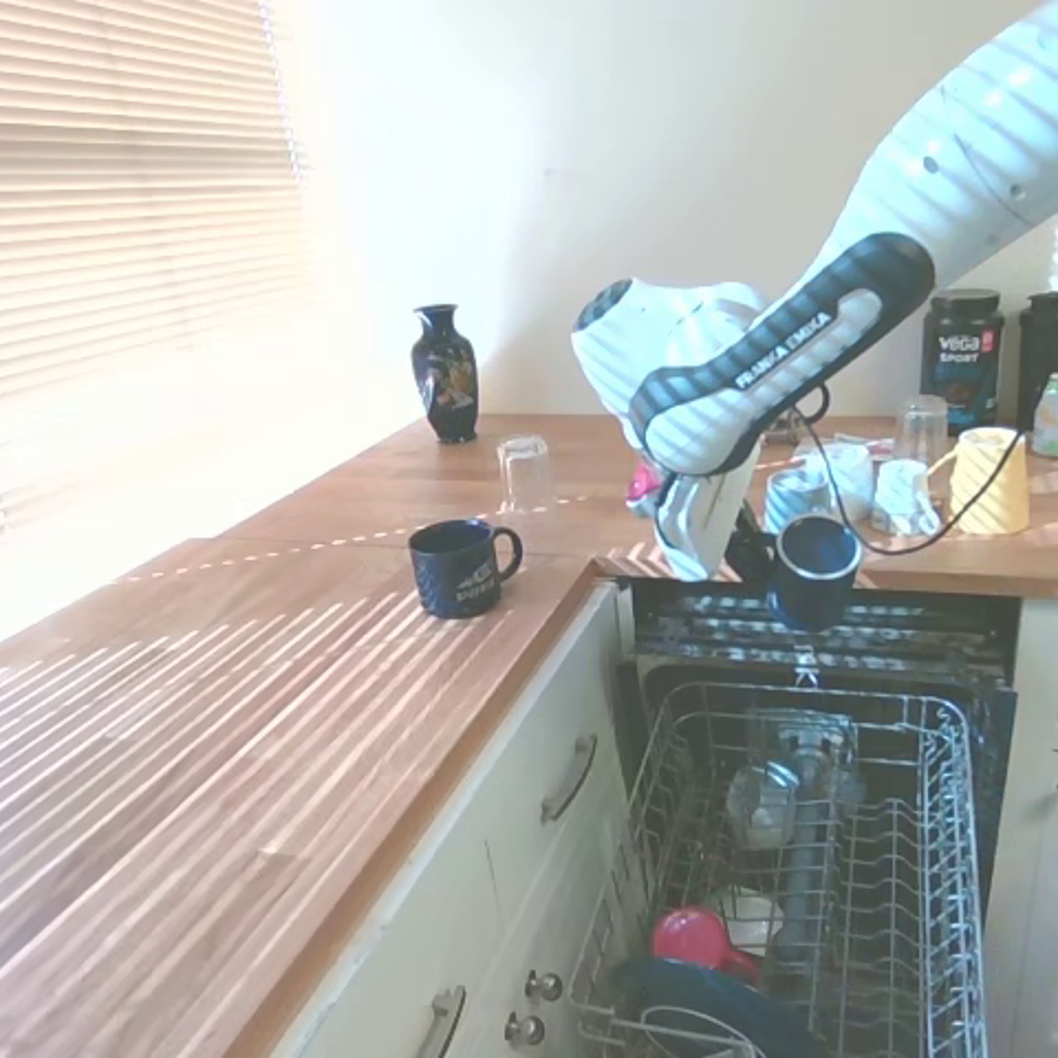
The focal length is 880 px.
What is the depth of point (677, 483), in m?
0.826
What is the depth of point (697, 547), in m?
0.813
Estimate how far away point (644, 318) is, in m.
0.739
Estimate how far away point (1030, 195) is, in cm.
53.2
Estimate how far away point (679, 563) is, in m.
0.827
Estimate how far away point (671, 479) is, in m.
0.816
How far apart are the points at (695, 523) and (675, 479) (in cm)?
4.5
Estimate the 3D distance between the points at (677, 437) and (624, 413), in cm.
13.2
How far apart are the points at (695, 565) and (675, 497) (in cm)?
6.7
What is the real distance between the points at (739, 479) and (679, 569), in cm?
12.6
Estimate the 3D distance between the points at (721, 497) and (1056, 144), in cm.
43.5
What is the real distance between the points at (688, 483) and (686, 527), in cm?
4.7
